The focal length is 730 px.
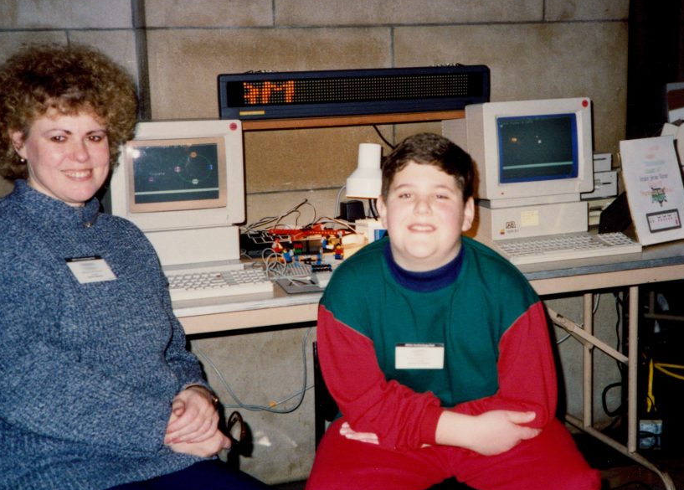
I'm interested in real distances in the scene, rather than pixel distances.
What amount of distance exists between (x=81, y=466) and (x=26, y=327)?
326 mm

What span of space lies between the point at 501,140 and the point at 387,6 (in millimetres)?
801

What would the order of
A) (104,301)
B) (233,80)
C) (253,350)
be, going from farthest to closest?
(253,350) > (233,80) > (104,301)

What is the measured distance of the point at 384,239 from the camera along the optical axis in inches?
80.2

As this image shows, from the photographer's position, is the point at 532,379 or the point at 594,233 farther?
the point at 594,233

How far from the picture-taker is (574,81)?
3.37m

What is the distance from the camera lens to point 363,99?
2.78 metres

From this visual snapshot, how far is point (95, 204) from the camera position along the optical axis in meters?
1.91

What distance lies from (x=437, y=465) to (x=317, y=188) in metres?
1.57

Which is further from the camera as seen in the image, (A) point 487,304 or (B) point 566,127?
(B) point 566,127

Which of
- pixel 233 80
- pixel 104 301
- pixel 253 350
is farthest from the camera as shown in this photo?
pixel 253 350

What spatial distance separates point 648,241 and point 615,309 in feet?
2.89

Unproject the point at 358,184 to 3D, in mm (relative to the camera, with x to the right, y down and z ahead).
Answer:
(62, -221, 2655)

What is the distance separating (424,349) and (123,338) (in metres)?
0.74

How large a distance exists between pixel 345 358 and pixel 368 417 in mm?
157

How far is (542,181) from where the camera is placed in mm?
2872

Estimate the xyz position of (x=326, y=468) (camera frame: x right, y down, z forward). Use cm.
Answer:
(-4, 56, 183)

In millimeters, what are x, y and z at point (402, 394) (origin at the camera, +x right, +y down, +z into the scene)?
(149, 370, 1800)

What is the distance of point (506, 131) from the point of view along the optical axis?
9.20 ft

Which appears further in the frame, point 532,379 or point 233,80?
point 233,80

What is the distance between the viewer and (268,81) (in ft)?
8.77

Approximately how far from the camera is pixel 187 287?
2339 millimetres

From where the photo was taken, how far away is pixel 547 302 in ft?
11.3
